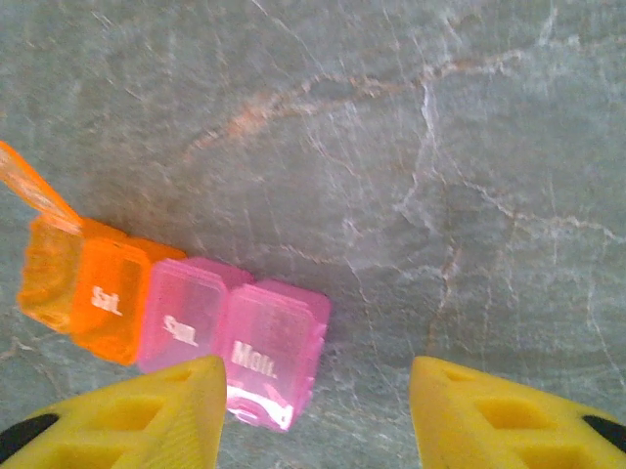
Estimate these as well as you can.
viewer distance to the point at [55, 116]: 6.4 in
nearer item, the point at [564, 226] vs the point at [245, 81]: the point at [564, 226]
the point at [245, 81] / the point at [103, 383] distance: 5.4 in
